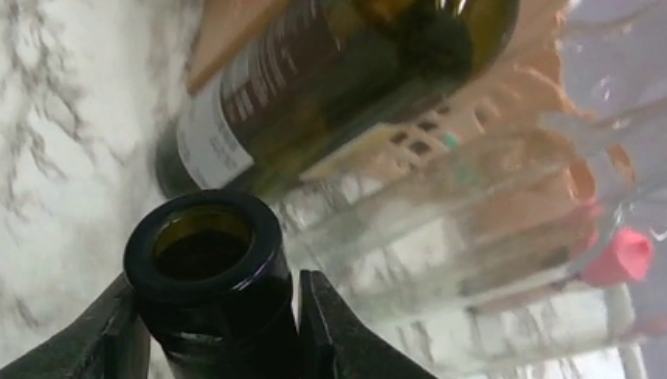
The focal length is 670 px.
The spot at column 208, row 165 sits 33.1 centimeters from the camera.
